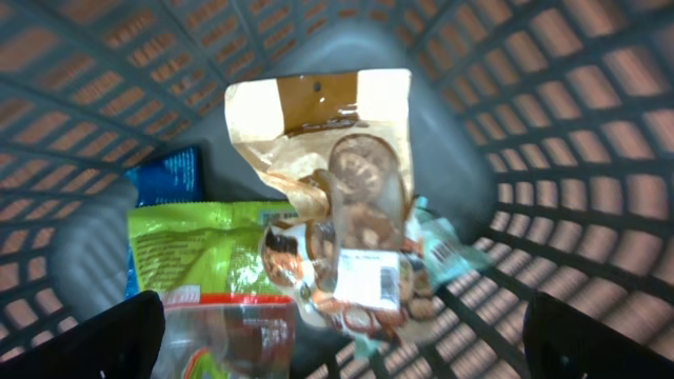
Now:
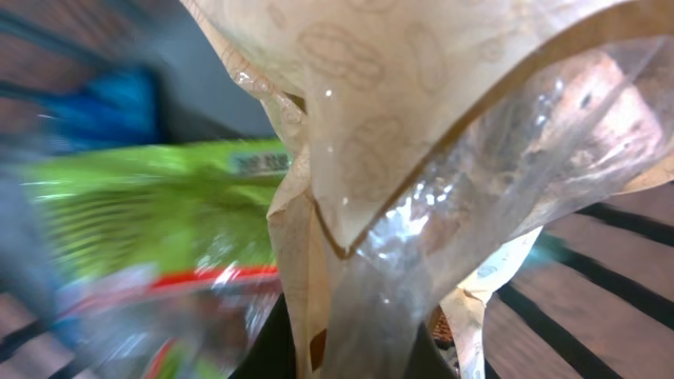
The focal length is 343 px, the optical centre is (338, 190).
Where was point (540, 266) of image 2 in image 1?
hidden
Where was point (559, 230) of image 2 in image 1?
hidden
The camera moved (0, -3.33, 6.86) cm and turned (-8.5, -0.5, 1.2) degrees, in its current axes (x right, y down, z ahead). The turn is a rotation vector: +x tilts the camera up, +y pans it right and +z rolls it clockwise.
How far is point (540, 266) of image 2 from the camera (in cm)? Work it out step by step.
In image 1: hidden, so can't triangulate
Depth by eye ≈ 29.3 cm
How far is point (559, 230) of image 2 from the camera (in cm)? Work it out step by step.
In image 1: hidden, so can't triangulate
Depth by eye ≈ 28.8 cm
